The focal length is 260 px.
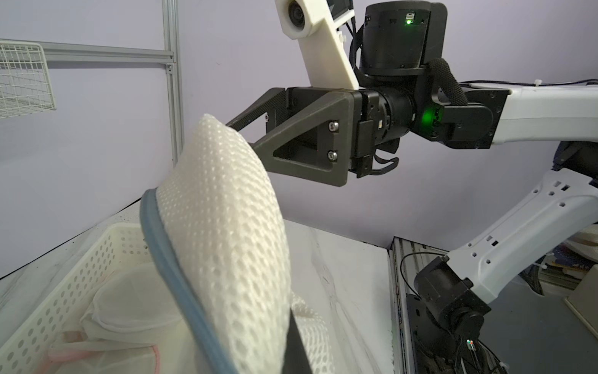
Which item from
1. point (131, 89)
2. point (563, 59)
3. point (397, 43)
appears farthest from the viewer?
point (131, 89)

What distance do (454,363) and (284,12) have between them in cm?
53.7

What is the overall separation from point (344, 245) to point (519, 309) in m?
0.37

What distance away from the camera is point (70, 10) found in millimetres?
437

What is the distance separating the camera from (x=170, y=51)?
0.69m

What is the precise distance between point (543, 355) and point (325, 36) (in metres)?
0.65

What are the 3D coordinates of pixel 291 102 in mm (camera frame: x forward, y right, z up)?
(238, -8, 74)

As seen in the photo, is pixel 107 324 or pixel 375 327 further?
pixel 375 327

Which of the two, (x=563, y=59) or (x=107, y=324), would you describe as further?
(x=563, y=59)

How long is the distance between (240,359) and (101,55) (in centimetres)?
69.0

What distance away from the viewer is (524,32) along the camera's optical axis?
1.775 ft

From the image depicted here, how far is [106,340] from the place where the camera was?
0.36 m

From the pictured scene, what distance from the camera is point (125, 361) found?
0.35m

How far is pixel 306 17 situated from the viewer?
0.18 meters

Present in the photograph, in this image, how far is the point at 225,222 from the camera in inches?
3.05

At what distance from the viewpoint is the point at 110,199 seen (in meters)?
0.63

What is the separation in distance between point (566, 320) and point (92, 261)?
939 mm

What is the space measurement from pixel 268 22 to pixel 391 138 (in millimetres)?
535

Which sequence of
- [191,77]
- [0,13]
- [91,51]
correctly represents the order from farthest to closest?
[191,77] → [91,51] → [0,13]

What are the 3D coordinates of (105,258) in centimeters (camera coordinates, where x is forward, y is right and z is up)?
(47.4, -38.0, -13.1)

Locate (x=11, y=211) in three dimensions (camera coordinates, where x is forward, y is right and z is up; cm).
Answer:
(42.7, -53.8, -4.2)

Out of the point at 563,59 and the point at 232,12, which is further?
the point at 232,12

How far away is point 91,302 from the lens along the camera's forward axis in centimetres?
39.9
